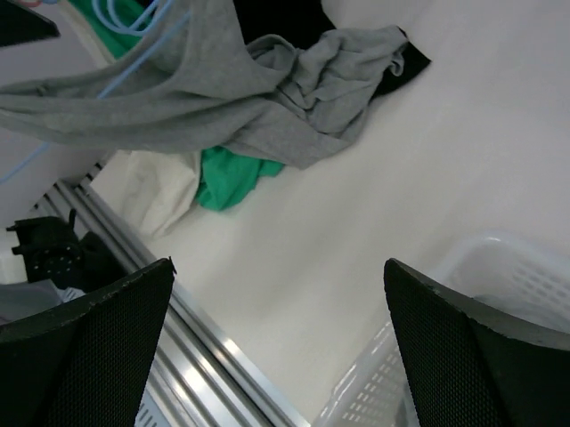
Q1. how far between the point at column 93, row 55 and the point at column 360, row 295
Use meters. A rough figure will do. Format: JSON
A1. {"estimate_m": 0.46}

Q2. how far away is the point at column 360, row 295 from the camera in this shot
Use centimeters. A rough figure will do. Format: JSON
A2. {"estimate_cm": 42}

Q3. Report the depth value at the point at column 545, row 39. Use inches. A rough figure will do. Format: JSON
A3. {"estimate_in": 18}

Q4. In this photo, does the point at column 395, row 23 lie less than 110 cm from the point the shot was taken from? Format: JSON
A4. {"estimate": true}

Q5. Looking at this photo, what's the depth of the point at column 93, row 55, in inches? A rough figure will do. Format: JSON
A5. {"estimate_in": 18}

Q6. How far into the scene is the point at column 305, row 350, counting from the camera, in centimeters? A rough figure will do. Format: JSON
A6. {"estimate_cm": 42}

